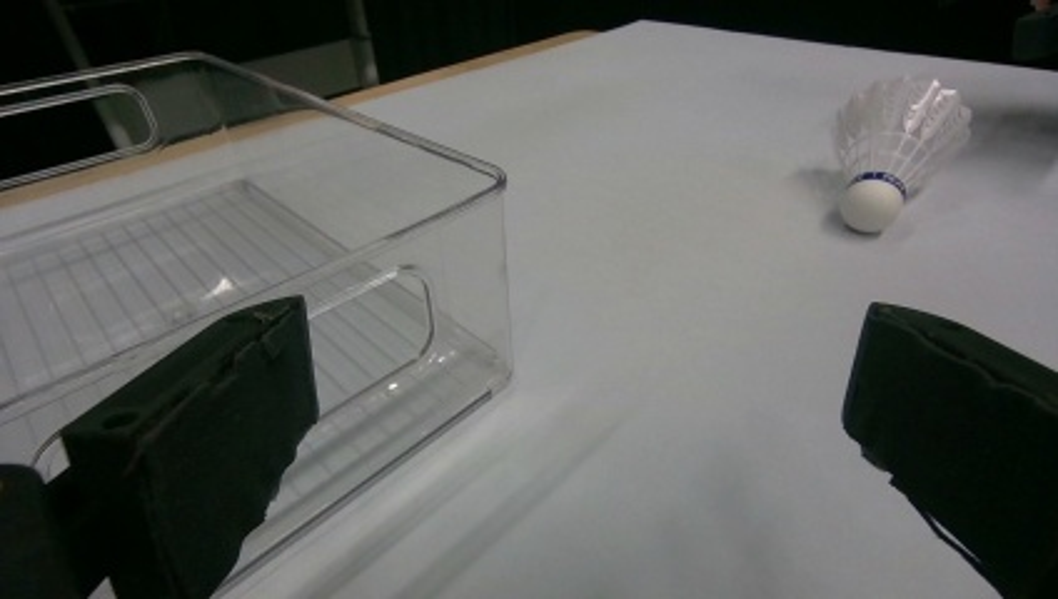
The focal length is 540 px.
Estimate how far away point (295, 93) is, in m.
0.225
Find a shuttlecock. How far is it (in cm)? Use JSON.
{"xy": [892, 138], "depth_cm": 26.8}
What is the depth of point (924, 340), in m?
0.075
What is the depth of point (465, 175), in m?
0.162
